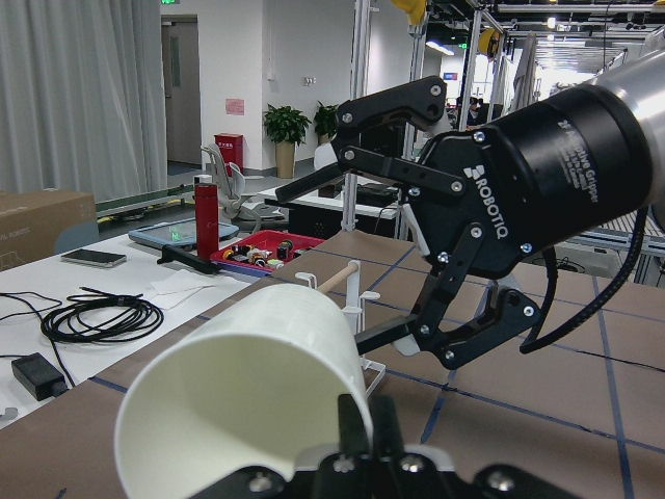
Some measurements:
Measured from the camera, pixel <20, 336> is 37.5 inches away.
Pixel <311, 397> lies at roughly 8.2 inches from the camera.
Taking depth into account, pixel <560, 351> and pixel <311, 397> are 31.4 inches apart.
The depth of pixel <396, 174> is 9.5 inches.
